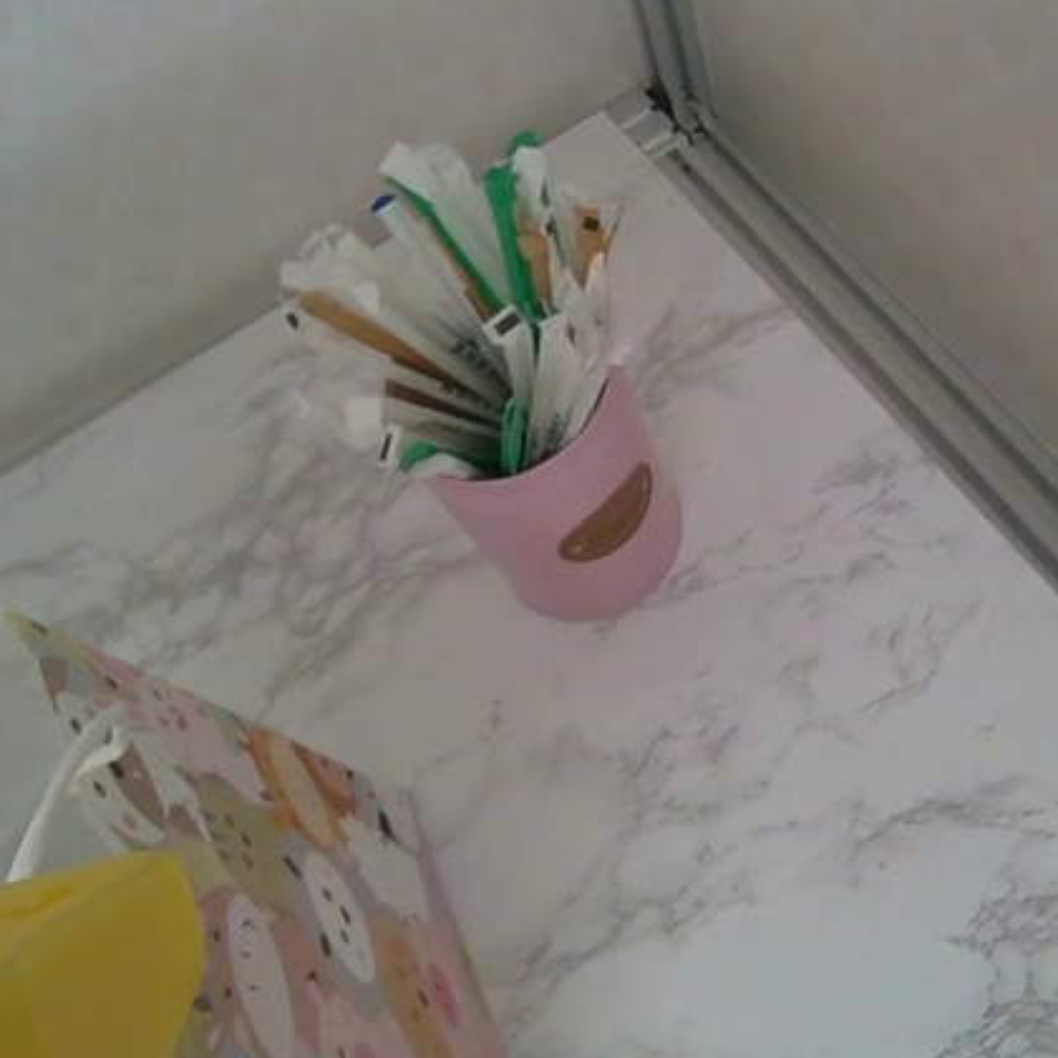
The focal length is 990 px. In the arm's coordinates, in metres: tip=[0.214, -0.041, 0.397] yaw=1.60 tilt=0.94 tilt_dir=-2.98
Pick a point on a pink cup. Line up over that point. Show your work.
Pink cup: at (573, 517)
Spot straight below the gripper: (851, 1026)
Offset right in the picture ≈ -0.101 m
Offset up in the picture ≈ 0.197 m
Picture right, in the arm's axes = (cos(yaw), sin(yaw)) = (cos(1.60), sin(1.60)) = (-0.029, 1.000)
Picture up, in the arm's axes = (-sin(yaw), cos(yaw)) = (-1.000, -0.029)
Move = offset right × picture right + offset up × picture up = -0.101 × (-0.029, 1.000) + 0.197 × (-1.000, -0.029) = (-0.194, -0.107) m
Goal = tip + move = (0.214, -0.041) + (-0.194, -0.107) = (0.020, -0.148) m
Distance to move = √((-0.194)² + (-0.107)²) = 0.222 m
Lined up to begin with (within 0.02 m)? 0.222 ≥ 0.02, so no
